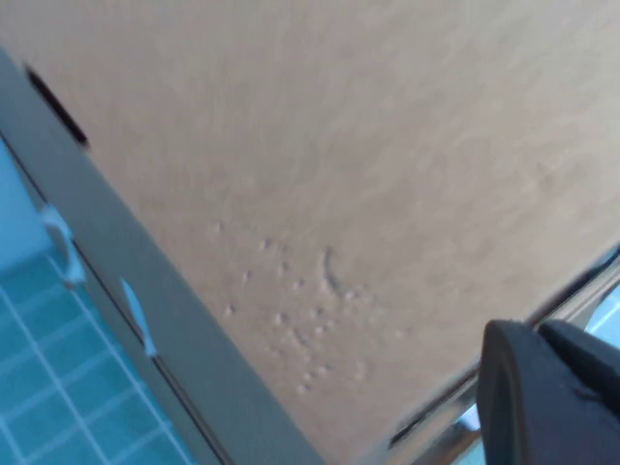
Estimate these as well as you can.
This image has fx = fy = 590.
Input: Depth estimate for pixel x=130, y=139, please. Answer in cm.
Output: Around 20.7 centimetres
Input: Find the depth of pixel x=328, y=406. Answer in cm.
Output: Around 16.3 centimetres
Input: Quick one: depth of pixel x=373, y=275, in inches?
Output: Around 7.3 inches
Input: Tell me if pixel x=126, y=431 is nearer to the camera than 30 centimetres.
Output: No
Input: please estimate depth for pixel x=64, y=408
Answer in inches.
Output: Around 17.7 inches
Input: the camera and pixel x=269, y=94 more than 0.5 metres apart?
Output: No
